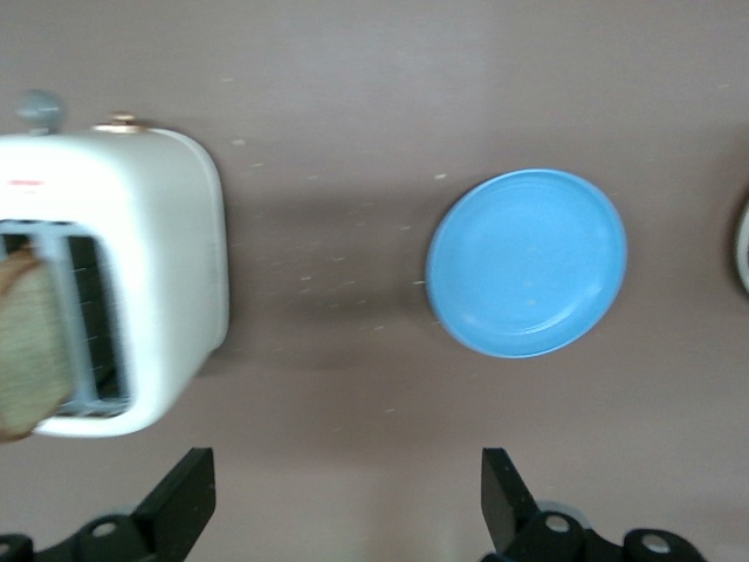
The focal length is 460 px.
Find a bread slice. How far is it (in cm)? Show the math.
Position in the image: (35, 363)
Endpoints: (36, 258), (36, 424)
Size in the image = 424 - 258 = 166 px
Actual size: about 11.0 cm
Distance from the camera = focal length * actual size / size in the image = 460 * 11.0 / 166 = 30.5 cm
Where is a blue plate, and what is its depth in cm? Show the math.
Position in the image: (527, 262)
Endpoints: (427, 263), (625, 263)
Size in the image = 625 - 427 = 198 px
Actual size: about 20.1 cm
Distance from the camera = focal length * actual size / size in the image = 460 * 20.1 / 198 = 46.7 cm
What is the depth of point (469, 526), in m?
0.599
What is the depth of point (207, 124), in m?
0.422
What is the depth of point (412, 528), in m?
0.598
